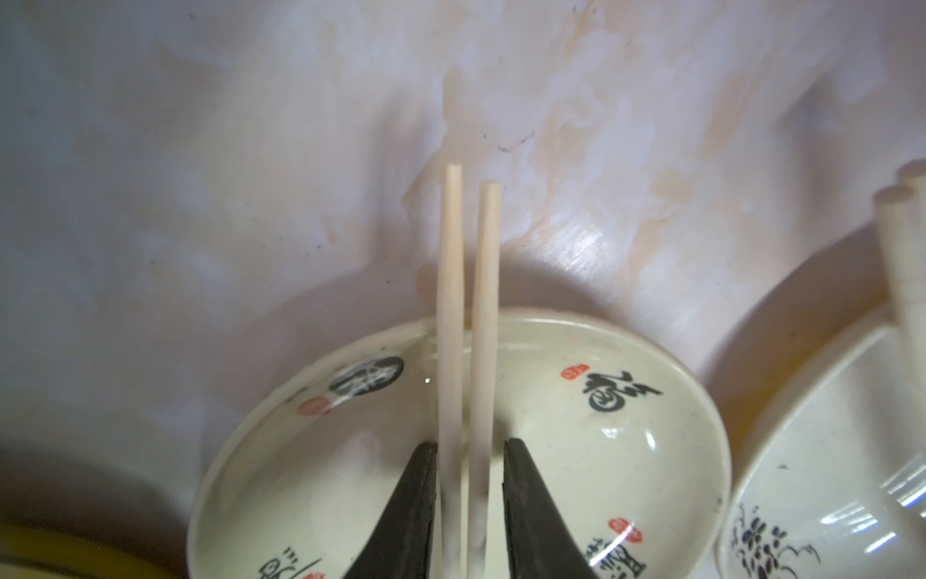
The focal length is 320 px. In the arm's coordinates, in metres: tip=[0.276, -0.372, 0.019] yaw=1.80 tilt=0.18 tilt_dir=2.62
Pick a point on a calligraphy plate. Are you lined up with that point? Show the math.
Calligraphy plate: pixel (615, 419)
Spot straight below the gripper: (466, 460)
Gap right in the image ≈ 0.045 m
Gap up in the image ≈ 0.009 m
Image right, in the arm's axes = (cos(yaw), sin(yaw)) = (cos(1.80), sin(1.80)) = (-0.227, 0.974)
Image up, in the arm's axes = (-sin(yaw), cos(yaw)) = (-0.974, -0.227)
Move = gap right × image right + gap up × image up = 0.045 × (-0.227, 0.974) + 0.009 × (-0.974, -0.227) = (-0.019, 0.042) m
New position = tip + move = (0.276, -0.372) + (-0.019, 0.042) = (0.257, -0.330) m
Distance to move = √((-0.019)² + 0.042²) = 0.046 m
Lined up (within 0.02 m)? 0.046 ≥ 0.02, so no
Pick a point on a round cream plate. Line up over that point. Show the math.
Round cream plate: pixel (827, 509)
Spot straight below the gripper: (466, 460)
Gap right in the image ≈ 0.150 m
Gap up in the image ≈ -0.051 m
Image right, in the arm's axes = (cos(yaw), sin(yaw)) = (cos(1.80), sin(1.80)) = (-0.227, 0.974)
Image up, in the arm's axes = (-sin(yaw), cos(yaw)) = (-0.974, -0.227)
Move = gap right × image right + gap up × image up = 0.150 × (-0.227, 0.974) + (-0.051) × (-0.974, -0.227) = (0.016, 0.158) m
New position = tip + move = (0.276, -0.372) + (0.016, 0.158) = (0.292, -0.214) m
Distance to move = √(0.016² + 0.158²) = 0.159 m
Lined up before moving (within 0.02 m)? 0.159 ≥ 0.02, so no
